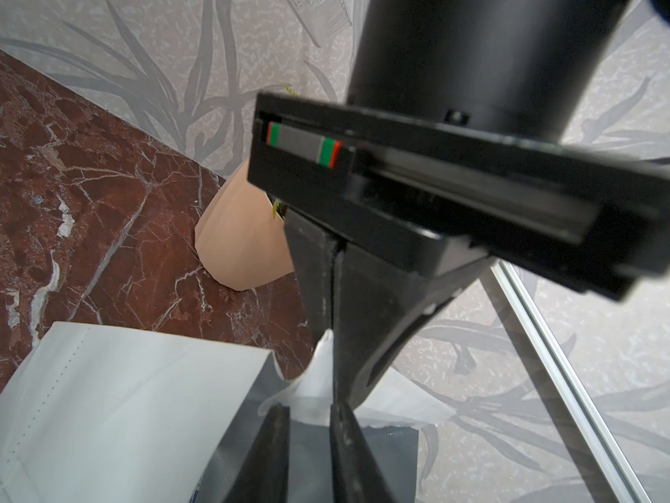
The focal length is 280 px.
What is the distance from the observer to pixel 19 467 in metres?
0.19

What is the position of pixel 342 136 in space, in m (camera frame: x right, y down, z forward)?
(0.002, -0.027, 0.071)

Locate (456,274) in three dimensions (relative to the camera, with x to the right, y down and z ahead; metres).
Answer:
(0.031, 0.006, 0.076)

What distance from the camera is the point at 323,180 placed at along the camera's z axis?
0.07 m

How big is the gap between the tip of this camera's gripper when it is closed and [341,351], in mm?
26

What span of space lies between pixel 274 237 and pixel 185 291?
162mm

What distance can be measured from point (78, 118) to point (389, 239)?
532 mm

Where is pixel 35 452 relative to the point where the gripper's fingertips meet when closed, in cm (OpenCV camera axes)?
(-22.8, 9.7, 10.5)

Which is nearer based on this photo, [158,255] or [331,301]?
[331,301]

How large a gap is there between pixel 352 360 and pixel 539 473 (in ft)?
1.74

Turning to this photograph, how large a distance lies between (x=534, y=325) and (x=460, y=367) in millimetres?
136

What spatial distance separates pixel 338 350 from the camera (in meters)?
0.09

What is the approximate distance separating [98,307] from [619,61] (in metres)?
0.84

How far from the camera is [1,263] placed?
0.811 feet

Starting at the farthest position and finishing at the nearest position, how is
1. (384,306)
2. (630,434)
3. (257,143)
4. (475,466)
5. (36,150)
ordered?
1. (475,466)
2. (630,434)
3. (36,150)
4. (257,143)
5. (384,306)

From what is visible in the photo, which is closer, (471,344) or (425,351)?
(471,344)

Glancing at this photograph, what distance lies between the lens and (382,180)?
2.84 inches

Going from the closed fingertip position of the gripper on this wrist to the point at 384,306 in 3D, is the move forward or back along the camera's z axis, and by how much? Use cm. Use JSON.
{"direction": "back", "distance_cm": 2.7}

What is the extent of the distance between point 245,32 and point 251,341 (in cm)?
49.0

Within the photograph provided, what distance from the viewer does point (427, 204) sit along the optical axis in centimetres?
6.8

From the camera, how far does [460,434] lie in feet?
1.63

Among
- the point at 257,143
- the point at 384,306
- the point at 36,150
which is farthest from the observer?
the point at 36,150

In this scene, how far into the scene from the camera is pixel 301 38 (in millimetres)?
504

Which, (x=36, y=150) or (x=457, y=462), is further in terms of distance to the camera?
(x=457, y=462)

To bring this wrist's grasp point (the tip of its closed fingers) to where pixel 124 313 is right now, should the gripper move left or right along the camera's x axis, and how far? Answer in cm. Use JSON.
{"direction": "left", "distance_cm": 25.1}

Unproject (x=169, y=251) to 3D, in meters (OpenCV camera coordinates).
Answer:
(-0.257, 0.000, 0.413)

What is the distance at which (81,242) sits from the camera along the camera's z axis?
31.5 centimetres
